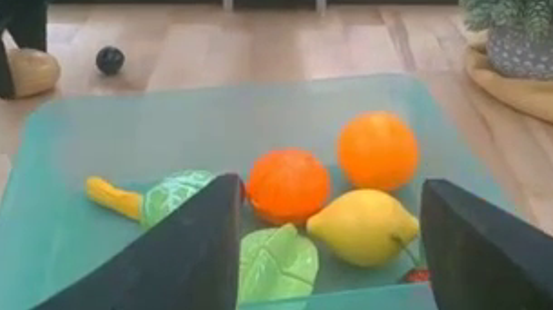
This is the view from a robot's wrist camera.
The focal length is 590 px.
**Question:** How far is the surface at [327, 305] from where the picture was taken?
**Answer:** 25.0 centimetres

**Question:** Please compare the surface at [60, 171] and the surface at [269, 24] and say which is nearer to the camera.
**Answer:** The surface at [60, 171]

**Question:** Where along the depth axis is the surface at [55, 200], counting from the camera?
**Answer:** 37.7 centimetres

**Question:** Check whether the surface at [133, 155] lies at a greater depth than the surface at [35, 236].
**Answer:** Yes

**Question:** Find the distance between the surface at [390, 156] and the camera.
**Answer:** 37.5 centimetres

